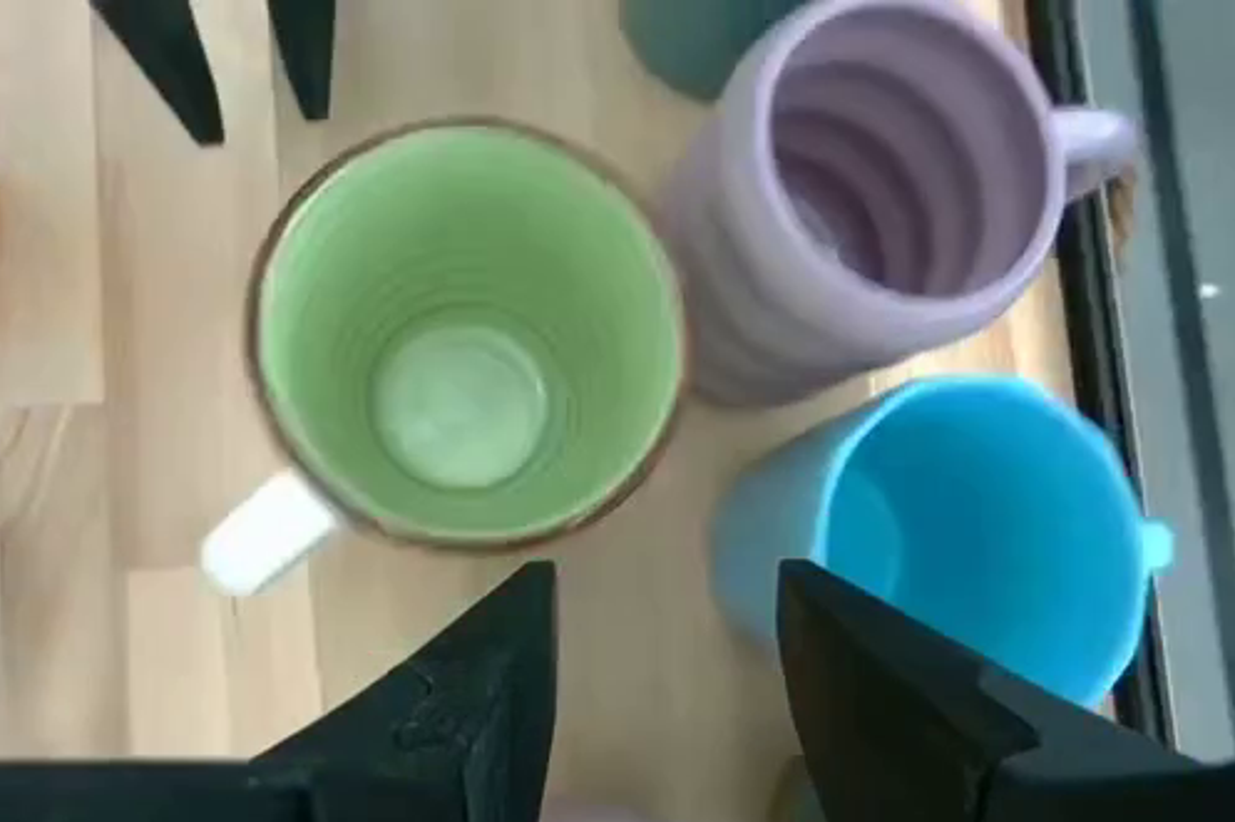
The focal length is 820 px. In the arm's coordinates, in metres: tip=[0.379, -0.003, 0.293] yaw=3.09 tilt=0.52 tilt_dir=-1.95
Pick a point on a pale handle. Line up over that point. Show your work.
Pale handle: at (1094, 135)
Going straight down, the gripper lands at: (510, 571)
Gap right in the image ~ 0.125 m
Gap up in the image ~ 0.111 m
Image right, in the arm's axes = (cos(yaw), sin(yaw)) = (cos(3.09), sin(3.09)) = (-0.999, 0.052)
Image up, in the arm's axes = (-sin(yaw), cos(yaw)) = (-0.052, -0.999)
Move = gap right * image right + gap up * image up = 0.125 * (-0.999, 0.052) + 0.111 * (-0.052, -0.999) = (-0.131, -0.104) m
New position = tip + move = (0.379, -0.003) + (-0.131, -0.104) = (0.248, -0.107) m
Distance to move = sqrt((-0.131)**2 + (-0.104)**2) = 0.167 m
Lined up before the move (within 0.02 m)? 0.167 >= 0.02, so no
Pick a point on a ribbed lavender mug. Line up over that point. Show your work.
Ribbed lavender mug: at (885, 165)
Going straight down, the gripper lands at: (510, 571)
Gap right in the image ~ 0.085 m
Gap up in the image ~ 0.113 m
Image right, in the arm's axes = (cos(yaw), sin(yaw)) = (cos(3.09), sin(3.09)) = (-0.999, 0.052)
Image up, in the arm's axes = (-sin(yaw), cos(yaw)) = (-0.052, -0.999)
Move = gap right * image right + gap up * image up = 0.085 * (-0.999, 0.052) + 0.113 * (-0.052, -0.999) = (-0.091, -0.108) m
New position = tip + move = (0.379, -0.003) + (-0.091, -0.108) = (0.288, -0.111) m
Distance to move = sqrt((-0.091)**2 + (-0.108)**2) = 0.141 m
Lined up before the move (within 0.02 m)? 0.141 >= 0.02, so no
